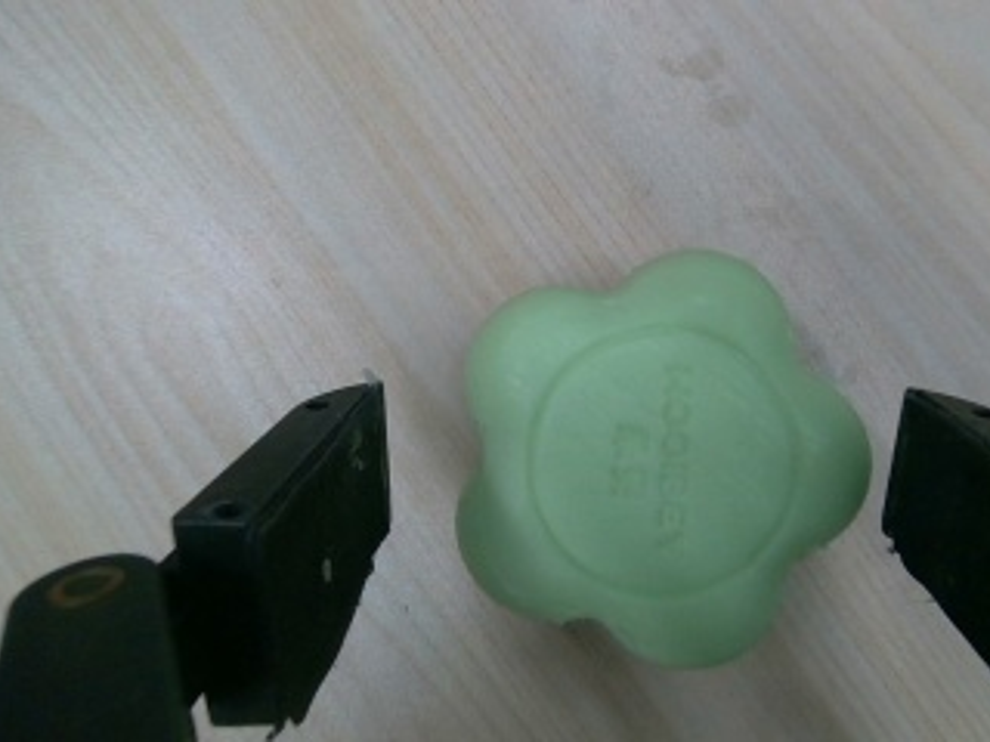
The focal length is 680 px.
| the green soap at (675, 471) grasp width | 0.06 m. |
